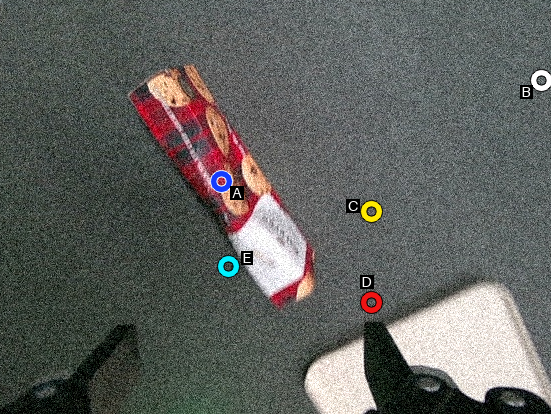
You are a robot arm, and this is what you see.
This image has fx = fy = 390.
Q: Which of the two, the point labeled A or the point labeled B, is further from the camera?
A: point labeled B
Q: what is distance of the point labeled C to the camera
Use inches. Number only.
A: 17.0
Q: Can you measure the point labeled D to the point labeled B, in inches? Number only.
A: 11.8
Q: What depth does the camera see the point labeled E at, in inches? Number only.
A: 17.8
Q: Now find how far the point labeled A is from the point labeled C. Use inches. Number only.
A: 7.2
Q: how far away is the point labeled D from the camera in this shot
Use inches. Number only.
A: 18.3
